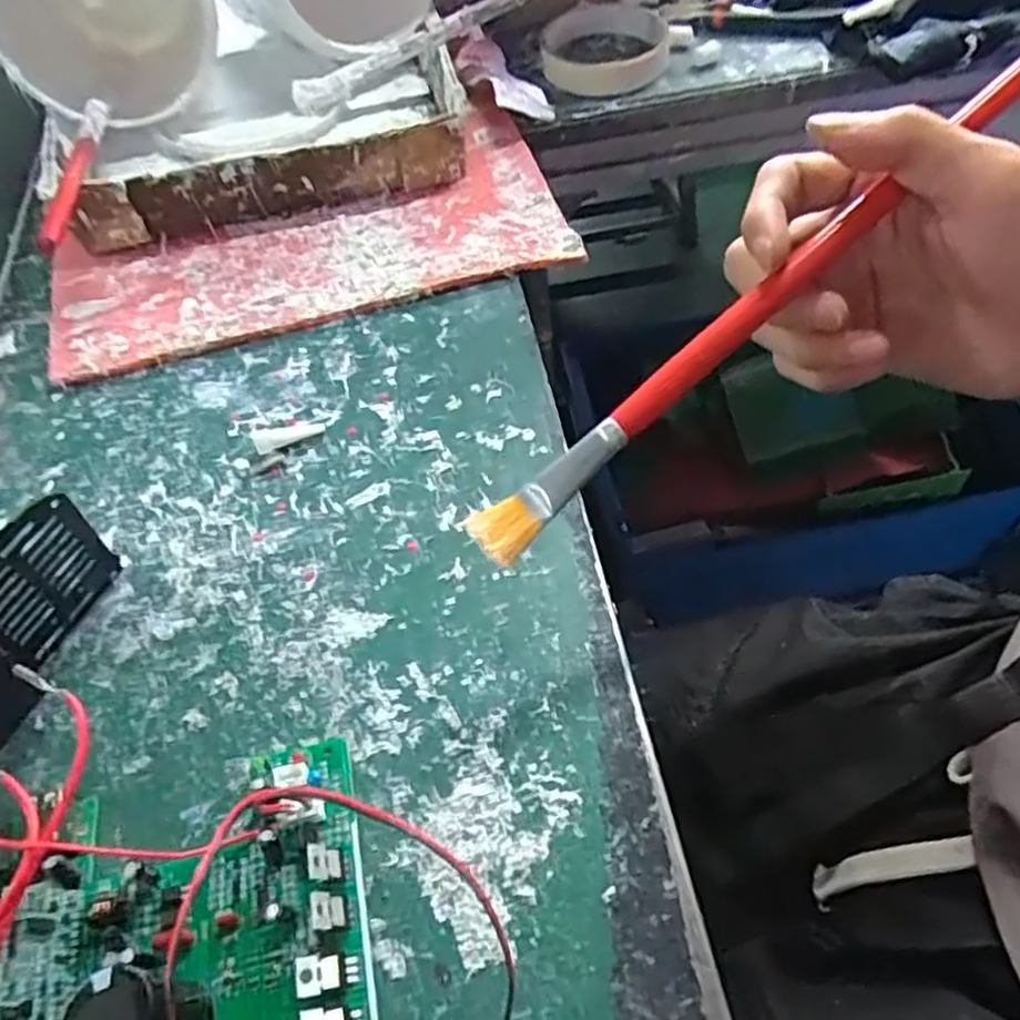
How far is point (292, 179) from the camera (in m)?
0.426
